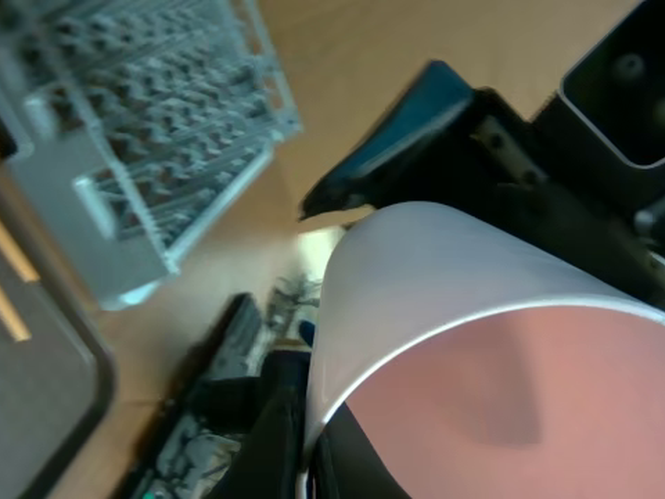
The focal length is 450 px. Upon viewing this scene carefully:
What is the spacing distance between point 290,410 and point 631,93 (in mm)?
141

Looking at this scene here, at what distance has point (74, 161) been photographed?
350mm

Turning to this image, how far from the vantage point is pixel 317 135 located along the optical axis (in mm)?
896

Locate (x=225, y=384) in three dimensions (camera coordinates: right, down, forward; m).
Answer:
(-0.121, 0.151, 0.495)

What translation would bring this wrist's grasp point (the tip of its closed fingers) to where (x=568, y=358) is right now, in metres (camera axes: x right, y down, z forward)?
(0.072, -0.004, 0.031)

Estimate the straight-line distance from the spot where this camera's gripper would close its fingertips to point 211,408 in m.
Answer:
0.44

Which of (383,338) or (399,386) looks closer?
(383,338)

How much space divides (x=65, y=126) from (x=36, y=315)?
0.521 feet

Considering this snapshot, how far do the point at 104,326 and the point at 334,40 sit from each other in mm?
628

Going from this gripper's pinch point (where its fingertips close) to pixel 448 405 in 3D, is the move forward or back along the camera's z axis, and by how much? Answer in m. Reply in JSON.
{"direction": "forward", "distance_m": 0.046}

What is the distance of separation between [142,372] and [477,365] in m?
0.41

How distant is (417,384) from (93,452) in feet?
1.22

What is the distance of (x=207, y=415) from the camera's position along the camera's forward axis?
49.2 centimetres

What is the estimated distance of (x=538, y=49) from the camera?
2.531 feet

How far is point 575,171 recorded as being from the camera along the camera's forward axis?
0.544ft

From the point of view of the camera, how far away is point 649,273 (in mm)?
148

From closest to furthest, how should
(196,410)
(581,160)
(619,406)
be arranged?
(619,406) → (581,160) → (196,410)

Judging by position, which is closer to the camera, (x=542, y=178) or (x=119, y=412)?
(x=542, y=178)

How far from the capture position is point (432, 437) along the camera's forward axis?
0.450ft

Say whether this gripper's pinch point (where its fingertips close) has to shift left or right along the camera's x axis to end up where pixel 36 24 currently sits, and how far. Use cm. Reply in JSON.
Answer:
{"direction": "left", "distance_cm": 20.4}

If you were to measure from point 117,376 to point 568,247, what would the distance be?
1.373 feet

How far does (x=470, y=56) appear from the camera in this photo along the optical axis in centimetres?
78.9

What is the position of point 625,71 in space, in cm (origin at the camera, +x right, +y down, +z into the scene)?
(8.9, -5.4, 14.2)

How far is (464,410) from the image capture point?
0.458ft

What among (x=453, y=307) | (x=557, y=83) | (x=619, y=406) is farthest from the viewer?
(x=557, y=83)

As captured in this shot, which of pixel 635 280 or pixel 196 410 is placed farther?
pixel 196 410

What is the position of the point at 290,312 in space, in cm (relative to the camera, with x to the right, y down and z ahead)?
(-8.2, 12.0, 85.3)
